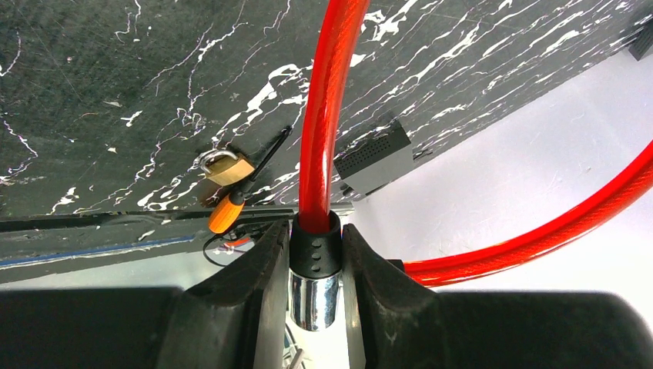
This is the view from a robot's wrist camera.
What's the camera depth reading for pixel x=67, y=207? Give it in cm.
about 26.1 cm
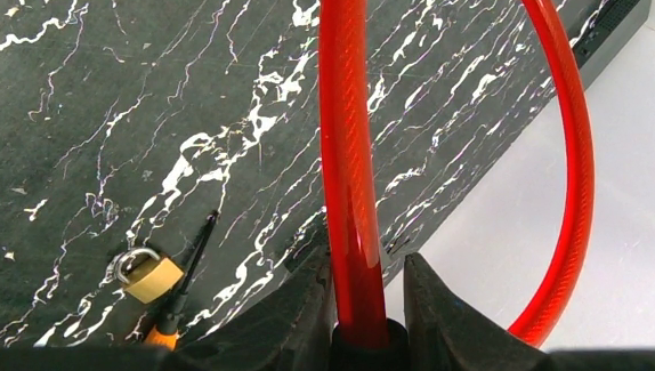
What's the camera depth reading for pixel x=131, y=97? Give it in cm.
about 28.6 cm
